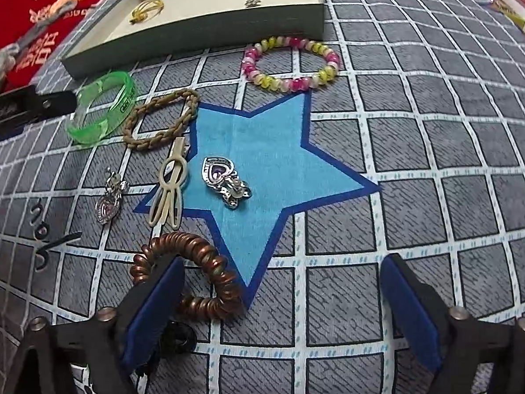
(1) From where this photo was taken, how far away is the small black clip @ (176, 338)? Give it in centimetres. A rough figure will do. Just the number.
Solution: 11
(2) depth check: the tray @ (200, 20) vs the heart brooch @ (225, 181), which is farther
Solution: tray
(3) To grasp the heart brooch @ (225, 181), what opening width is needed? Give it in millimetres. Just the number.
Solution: 17
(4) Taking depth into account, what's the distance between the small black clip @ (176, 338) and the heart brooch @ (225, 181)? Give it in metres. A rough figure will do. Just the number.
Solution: 0.08
